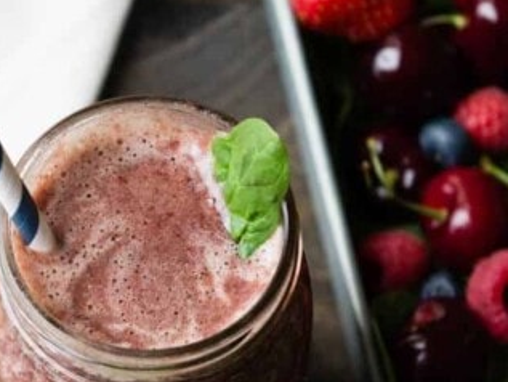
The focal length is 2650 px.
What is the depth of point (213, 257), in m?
0.655
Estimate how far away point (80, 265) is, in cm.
65.3
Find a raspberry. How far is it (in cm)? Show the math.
Location: (393, 260)
Endpoints: (362, 268), (427, 249)
Apparent span = √((427 - 362)² + (268 - 249)²) = 68 px
Physical span ≈ 1.9 cm
Depth = focal length × physical span / apparent span = 2650 × 1.9 / 68 = 74.0 cm
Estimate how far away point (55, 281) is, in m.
0.650
